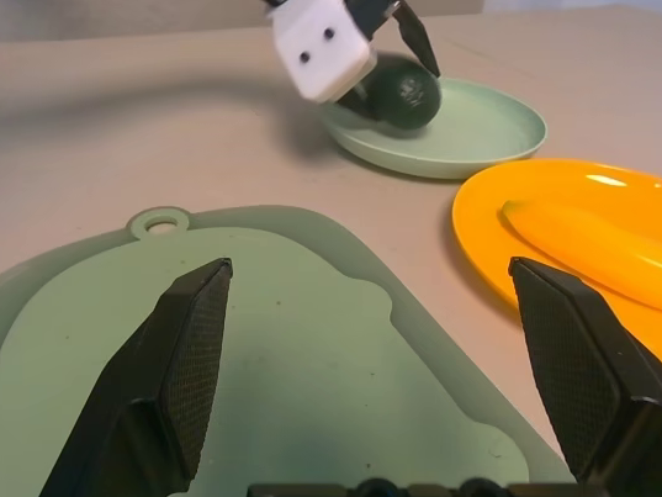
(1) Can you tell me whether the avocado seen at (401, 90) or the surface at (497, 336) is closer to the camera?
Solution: surface at (497, 336)
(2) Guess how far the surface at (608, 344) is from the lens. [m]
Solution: 0.087
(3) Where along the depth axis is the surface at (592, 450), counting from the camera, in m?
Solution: 0.084
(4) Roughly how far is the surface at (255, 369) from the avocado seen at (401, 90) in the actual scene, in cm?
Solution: 25.8
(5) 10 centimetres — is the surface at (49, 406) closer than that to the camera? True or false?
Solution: false
